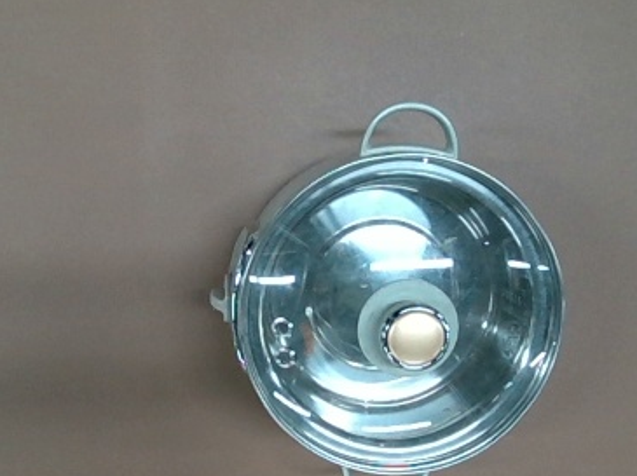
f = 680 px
Where along the depth axis is the point at (466, 314), counting from the camera?
Approximately 0.586 metres
Pick the farther one: the pot seen at (395, 323) or the point at (232, 37).
The point at (232, 37)
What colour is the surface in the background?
Greyish brown
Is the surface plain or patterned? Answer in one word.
Plain
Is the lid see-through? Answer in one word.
Yes
how far the point at (128, 190) from the pot seen at (395, 323)
Approximately 0.284 metres
